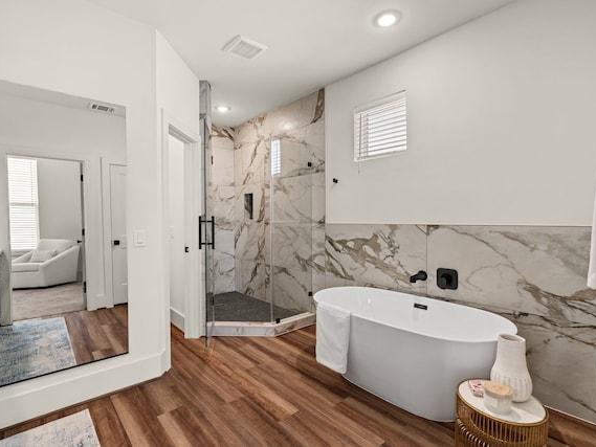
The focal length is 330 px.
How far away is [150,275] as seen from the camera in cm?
252

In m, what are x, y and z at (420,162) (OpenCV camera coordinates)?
(1.04, -0.52, 2.78)

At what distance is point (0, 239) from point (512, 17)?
3.59m

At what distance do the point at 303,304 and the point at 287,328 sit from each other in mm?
433

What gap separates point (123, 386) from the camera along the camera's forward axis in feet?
7.77

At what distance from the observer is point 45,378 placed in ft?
6.91

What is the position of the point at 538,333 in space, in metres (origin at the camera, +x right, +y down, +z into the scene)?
(1.59, 0.73, 2.15)

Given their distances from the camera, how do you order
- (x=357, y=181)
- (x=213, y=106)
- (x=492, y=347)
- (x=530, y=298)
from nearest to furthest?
(x=492, y=347), (x=530, y=298), (x=357, y=181), (x=213, y=106)

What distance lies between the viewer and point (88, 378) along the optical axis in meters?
2.24

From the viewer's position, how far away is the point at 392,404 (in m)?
2.15

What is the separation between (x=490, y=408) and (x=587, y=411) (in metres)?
0.93

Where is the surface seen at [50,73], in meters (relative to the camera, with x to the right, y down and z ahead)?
(-1.57, -0.95, 2.08)

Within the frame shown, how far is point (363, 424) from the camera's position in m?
1.96

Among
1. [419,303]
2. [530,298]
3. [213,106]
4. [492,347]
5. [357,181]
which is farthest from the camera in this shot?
[213,106]

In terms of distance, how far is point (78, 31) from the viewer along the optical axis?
2171 mm

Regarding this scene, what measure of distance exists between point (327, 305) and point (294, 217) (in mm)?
1514

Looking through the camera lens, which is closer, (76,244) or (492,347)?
(492,347)

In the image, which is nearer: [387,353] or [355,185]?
[387,353]

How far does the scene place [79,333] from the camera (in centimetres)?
229

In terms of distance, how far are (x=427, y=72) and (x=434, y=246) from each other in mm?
1440

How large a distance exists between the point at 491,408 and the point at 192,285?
2.66 metres

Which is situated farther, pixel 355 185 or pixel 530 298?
pixel 355 185

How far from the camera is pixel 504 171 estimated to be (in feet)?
7.54
